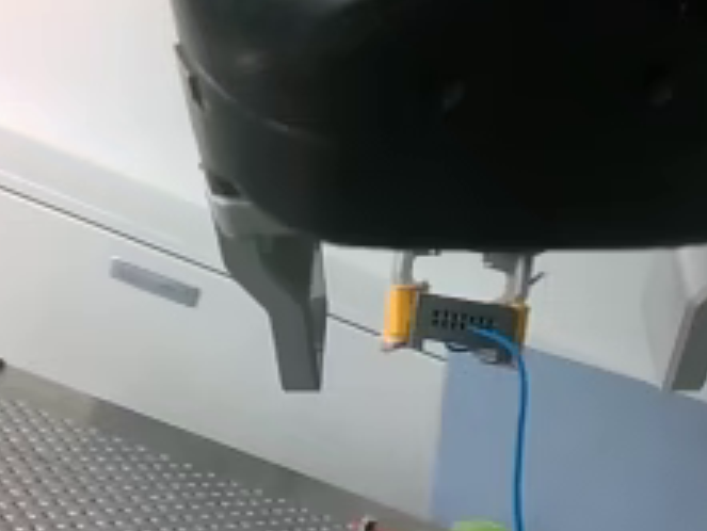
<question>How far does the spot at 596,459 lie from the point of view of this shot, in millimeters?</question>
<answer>Roughly 1110 mm.</answer>
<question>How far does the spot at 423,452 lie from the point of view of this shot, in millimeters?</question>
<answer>Roughly 1313 mm.</answer>
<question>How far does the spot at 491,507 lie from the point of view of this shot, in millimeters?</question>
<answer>Roughly 966 mm.</answer>
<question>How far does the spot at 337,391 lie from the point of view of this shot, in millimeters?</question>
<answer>Roughly 1307 mm.</answer>
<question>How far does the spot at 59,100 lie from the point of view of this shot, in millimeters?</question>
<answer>Roughly 1509 mm.</answer>
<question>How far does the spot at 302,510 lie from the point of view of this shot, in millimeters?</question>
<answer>Roughly 786 mm.</answer>
